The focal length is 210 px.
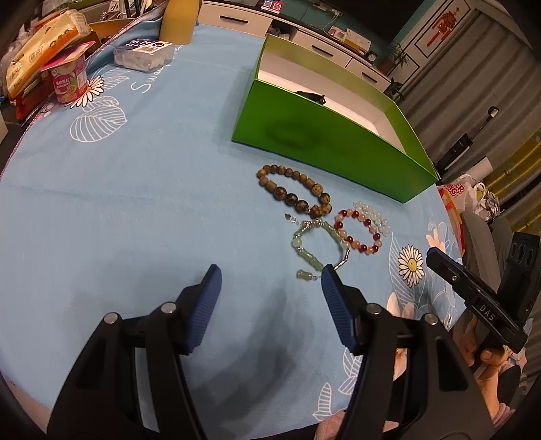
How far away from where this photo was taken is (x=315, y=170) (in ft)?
0.742

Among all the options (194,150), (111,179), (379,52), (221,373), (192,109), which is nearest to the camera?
(221,373)

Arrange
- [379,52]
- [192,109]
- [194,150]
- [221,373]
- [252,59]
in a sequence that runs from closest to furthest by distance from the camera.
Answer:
1. [221,373]
2. [194,150]
3. [192,109]
4. [252,59]
5. [379,52]

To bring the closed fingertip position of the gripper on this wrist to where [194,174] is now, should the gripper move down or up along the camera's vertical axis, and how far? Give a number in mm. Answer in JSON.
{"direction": "up", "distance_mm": 68}

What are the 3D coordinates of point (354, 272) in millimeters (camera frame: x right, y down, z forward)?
(82, 57, 185)

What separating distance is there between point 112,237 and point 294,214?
152mm

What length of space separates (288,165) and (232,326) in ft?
0.528

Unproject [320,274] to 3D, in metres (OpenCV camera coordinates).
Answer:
(0.042, 0.051, 0.170)

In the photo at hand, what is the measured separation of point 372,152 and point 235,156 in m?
0.144

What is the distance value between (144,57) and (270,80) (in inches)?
7.96

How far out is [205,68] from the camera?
0.815ft

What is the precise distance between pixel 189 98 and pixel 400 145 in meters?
0.339

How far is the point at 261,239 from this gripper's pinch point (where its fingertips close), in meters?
0.037

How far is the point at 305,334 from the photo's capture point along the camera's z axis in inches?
5.53

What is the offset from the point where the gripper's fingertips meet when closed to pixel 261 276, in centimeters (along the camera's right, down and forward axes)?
(-0.6, 1.1, 1.9)

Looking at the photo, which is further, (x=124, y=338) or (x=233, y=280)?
(x=233, y=280)

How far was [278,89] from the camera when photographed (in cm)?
14.4

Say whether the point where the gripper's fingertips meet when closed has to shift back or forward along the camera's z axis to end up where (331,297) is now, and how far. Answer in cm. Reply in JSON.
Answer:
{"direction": "back", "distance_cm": 2.9}

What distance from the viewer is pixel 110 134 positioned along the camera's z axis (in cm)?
14.6

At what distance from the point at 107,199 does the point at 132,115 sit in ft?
0.334

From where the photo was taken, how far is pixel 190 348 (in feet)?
0.203

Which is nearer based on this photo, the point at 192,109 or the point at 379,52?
the point at 192,109

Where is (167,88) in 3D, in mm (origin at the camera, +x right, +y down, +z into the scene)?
(-128, -157, 201)

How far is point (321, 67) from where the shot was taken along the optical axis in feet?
0.926

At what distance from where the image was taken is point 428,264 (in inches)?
6.52

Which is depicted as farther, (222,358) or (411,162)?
(411,162)

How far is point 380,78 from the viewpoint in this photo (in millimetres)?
1654
